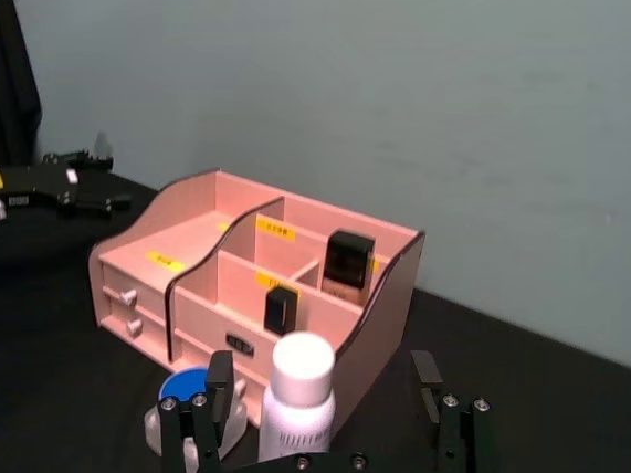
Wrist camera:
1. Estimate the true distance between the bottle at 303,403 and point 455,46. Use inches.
17.0 inches.
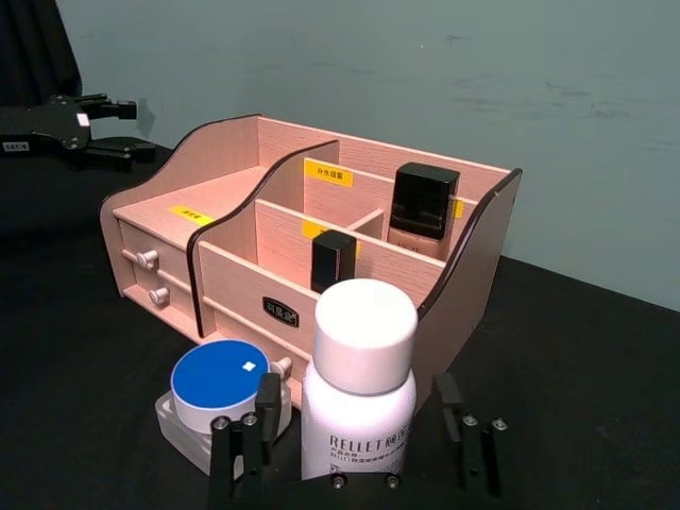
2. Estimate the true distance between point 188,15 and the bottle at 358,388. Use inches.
28.0 inches.
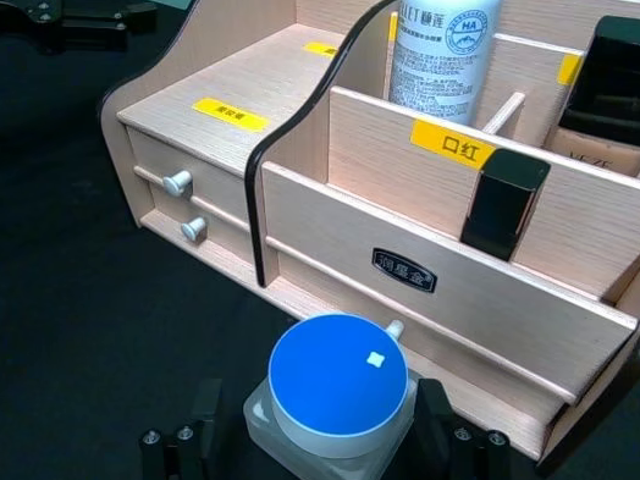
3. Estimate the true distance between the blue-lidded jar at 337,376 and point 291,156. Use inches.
4.4 inches.
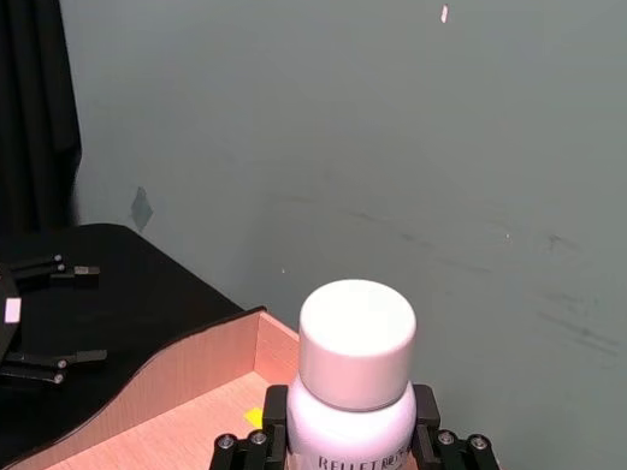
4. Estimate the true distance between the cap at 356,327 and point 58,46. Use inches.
35.9 inches.
